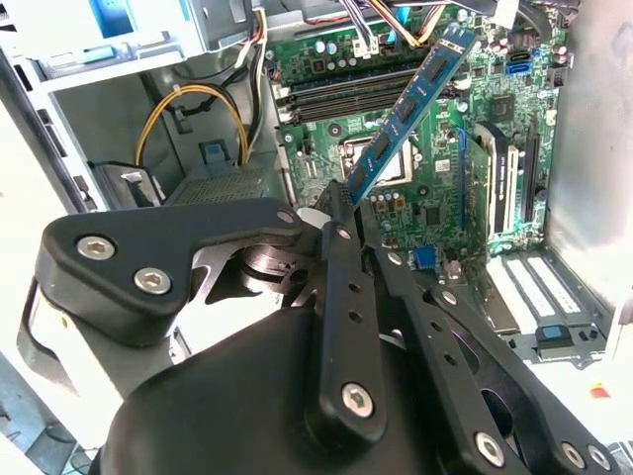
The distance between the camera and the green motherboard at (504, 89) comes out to 33.1 centimetres.
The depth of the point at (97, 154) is 24.1 centimetres.
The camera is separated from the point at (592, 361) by 29.6 centimetres.
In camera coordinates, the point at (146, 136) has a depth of 30.2 centimetres.
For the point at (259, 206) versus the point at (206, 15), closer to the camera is the point at (259, 206).
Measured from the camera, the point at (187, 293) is 8.0 centimetres away.
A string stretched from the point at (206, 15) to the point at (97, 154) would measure 10.8 centimetres.
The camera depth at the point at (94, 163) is 23.4 centimetres.
